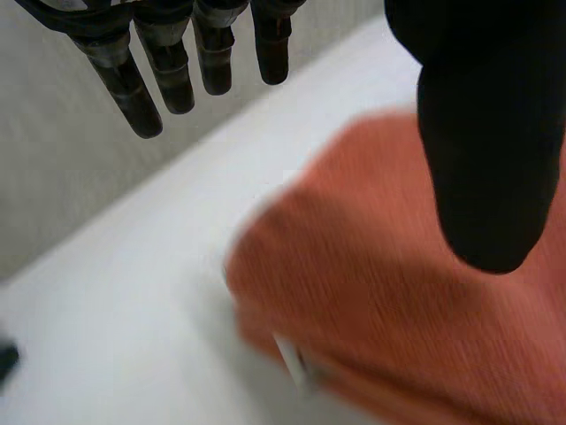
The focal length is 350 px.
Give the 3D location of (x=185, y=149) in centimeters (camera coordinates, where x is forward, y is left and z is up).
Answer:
(64.4, 18.3, 12.3)

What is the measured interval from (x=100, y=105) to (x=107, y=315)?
0.38m

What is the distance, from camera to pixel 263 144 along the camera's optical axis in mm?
482

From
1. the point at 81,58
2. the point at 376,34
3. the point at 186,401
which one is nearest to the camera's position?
the point at 186,401

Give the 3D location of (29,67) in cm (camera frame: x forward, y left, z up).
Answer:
(49.0, 36.2, 21.0)

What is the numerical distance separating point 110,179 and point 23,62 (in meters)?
0.20

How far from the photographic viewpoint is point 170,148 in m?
0.63

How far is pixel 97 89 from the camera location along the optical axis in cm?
54.4

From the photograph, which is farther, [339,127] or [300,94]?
[300,94]

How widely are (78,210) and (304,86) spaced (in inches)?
17.44

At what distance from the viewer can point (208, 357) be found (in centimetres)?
22.3

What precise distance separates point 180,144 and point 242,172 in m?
0.26

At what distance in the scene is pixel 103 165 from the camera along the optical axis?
0.57 metres

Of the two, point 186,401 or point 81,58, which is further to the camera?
point 81,58

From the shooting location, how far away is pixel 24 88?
1.612 feet

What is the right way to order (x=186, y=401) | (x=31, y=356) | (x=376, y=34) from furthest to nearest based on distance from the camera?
(x=376, y=34), (x=31, y=356), (x=186, y=401)

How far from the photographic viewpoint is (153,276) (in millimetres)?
332

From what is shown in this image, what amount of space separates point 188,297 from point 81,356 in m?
0.10

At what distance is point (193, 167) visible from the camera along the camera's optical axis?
0.55 metres

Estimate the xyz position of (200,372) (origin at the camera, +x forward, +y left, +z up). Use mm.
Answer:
(216, 52, -98)

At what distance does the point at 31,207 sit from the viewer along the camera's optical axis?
525mm

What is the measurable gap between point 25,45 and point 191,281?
0.45 meters

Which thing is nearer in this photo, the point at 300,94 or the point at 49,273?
the point at 49,273
